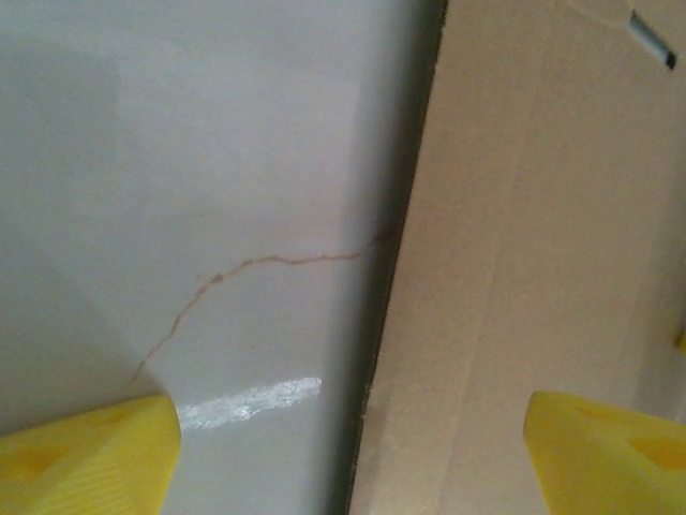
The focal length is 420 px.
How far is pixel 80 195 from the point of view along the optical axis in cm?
7.2

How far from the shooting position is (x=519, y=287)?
0.532 feet

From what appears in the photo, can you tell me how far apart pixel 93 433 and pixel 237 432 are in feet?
0.127

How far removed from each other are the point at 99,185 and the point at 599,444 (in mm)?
95

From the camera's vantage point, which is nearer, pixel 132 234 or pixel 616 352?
pixel 132 234

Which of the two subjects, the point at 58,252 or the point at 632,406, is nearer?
the point at 58,252

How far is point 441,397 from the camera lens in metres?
0.150

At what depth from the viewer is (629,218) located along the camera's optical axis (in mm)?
207

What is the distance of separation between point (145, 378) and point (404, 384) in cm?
7.9

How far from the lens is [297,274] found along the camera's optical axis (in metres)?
0.103

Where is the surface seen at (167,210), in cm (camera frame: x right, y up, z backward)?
(-3.4, 0.9, -8.1)

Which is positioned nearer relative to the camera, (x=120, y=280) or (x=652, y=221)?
(x=120, y=280)

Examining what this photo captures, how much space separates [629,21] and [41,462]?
8.64 inches

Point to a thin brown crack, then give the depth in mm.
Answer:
[218,279], 91 mm

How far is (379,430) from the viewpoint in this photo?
13.4cm

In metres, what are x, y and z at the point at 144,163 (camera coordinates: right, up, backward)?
(-0.037, 0.017, -0.077)

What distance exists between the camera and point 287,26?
85 millimetres

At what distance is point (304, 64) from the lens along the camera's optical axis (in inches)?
3.53
